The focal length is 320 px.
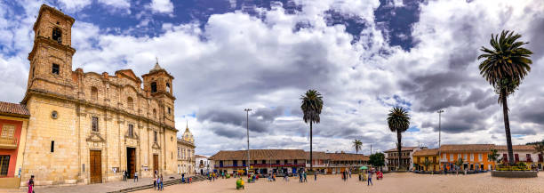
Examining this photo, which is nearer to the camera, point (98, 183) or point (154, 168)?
point (98, 183)

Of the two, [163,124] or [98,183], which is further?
[163,124]

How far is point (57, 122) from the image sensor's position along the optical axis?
2658 cm

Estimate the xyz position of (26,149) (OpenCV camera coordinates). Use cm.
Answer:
(-1826, 396, 2391)

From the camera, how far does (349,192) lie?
24641 millimetres

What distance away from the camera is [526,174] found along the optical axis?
30578 millimetres

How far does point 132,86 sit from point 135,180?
36.7 ft

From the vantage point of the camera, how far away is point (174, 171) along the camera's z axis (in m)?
47.8

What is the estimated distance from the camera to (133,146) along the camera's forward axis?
36500mm

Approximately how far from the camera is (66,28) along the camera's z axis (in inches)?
1159

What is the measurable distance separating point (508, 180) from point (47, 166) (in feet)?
128

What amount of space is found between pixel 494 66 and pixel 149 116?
137 ft

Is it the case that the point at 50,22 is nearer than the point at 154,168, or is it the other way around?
the point at 50,22

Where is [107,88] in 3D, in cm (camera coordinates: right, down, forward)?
(-1689, -82, 3297)

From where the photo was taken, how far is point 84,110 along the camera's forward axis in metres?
29.1

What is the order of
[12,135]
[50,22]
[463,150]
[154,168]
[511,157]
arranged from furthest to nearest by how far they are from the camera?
1. [463,150]
2. [154,168]
3. [511,157]
4. [50,22]
5. [12,135]

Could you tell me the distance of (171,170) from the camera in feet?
152

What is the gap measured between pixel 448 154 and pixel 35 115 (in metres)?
79.6

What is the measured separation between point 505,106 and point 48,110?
148 ft

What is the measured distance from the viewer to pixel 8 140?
23.0 meters

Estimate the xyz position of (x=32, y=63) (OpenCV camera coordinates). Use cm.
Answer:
(-2130, -292, 2861)

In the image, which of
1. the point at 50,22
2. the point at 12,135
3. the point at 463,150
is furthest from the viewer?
the point at 463,150

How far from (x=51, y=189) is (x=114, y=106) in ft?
38.2
